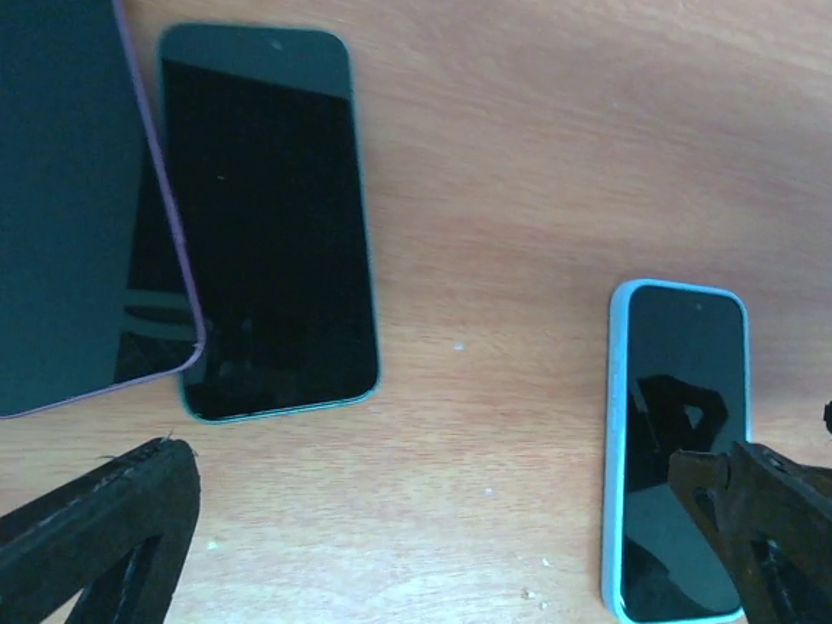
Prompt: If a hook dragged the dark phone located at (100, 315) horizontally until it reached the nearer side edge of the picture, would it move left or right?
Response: left

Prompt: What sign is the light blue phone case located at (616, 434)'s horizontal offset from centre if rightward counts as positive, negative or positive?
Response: positive

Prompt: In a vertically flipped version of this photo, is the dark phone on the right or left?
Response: left

